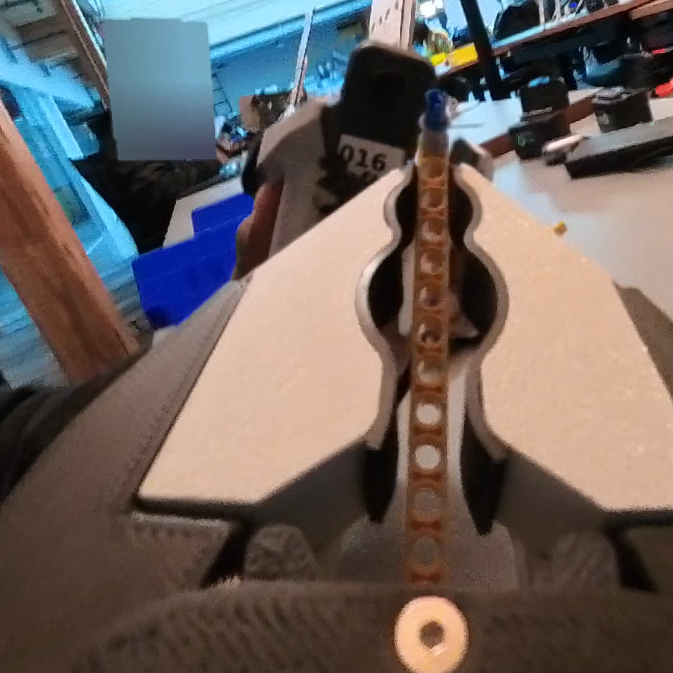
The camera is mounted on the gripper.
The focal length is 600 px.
Estimate the distance from the camera to the spot at (160,627). 5.9 cm
For this image, is the spot at (539,203) less than 30 cm away from the camera? Write 1 for yes and 0 for no. 0
which is deeper the spot at (491,83) or the spot at (578,175) the spot at (491,83)
How much distance separates the camera from the spot at (572,444)? 7.0 cm
Let me check the distance from the spot at (539,203) to the spot at (180,421). 58.3 cm
Distance of the spot at (278,313) relative to the spot at (160,627)? 4.3 cm
What's the distance from my viewpoint to the spot at (180,421)? 8.0 cm
How far from the camera would you say the spot at (278,313) is? 9.2 cm
